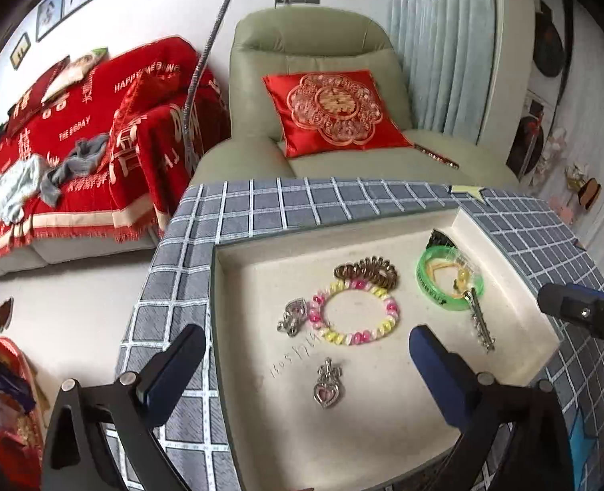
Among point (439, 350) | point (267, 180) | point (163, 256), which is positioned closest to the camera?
point (439, 350)

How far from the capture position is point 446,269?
228 mm

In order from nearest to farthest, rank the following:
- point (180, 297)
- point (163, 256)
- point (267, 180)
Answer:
point (180, 297)
point (163, 256)
point (267, 180)

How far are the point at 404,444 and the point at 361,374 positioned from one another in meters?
0.064

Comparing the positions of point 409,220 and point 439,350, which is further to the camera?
point 409,220

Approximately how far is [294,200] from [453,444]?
319 millimetres

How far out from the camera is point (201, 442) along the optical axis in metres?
0.121

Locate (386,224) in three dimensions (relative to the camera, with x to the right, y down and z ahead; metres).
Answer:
(0.089, -0.023, 0.249)

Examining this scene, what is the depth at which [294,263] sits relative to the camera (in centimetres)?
23.8

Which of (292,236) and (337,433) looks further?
(292,236)

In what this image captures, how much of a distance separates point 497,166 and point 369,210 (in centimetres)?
66.5

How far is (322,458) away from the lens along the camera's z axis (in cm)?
11.4

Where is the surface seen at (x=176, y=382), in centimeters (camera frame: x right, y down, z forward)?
(-4.8, 5.1, 7.4)

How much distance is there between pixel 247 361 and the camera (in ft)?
0.545

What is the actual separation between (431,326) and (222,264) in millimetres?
195

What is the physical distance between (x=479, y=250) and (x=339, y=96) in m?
0.677

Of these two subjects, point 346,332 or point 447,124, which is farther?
point 447,124

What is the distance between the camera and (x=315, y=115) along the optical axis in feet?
2.216

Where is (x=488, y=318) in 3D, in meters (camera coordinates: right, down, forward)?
(0.182, 0.069, 0.182)

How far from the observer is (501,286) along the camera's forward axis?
0.678 feet

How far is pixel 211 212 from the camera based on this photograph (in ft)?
1.008

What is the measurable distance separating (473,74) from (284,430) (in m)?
1.144

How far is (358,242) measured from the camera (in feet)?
0.829
